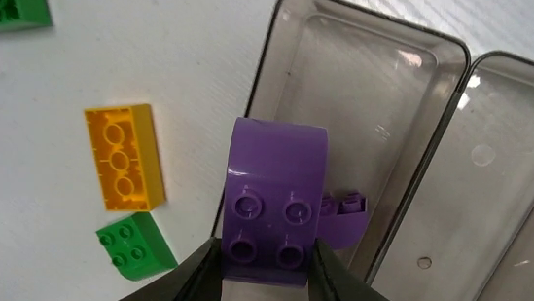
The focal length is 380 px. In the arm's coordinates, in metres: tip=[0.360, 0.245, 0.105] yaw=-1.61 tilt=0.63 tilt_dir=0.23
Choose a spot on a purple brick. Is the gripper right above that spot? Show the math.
Purple brick: at (274, 199)
Where the gripper would land: (267, 245)
Gap right in the image ≈ 0.004 m
Gap up in the image ≈ 0.021 m
Image right, in the arm's axes = (cos(yaw), sin(yaw)) = (cos(-1.61), sin(-1.61)) = (-0.039, -0.999)
Image up, in the arm's axes = (-sin(yaw), cos(yaw)) = (0.999, -0.039)
Move = gap right × image right + gap up × image up = 0.004 × (-0.039, -0.999) + 0.021 × (0.999, -0.039) = (0.021, -0.005) m
Target = tip + move = (0.360, 0.245) + (0.021, -0.005) = (0.381, 0.240) m
Length of the move = √(0.021² + (-0.005)²) = 0.022 m
Lined up (within 0.02 m)? 0.022 ≥ 0.02, so no
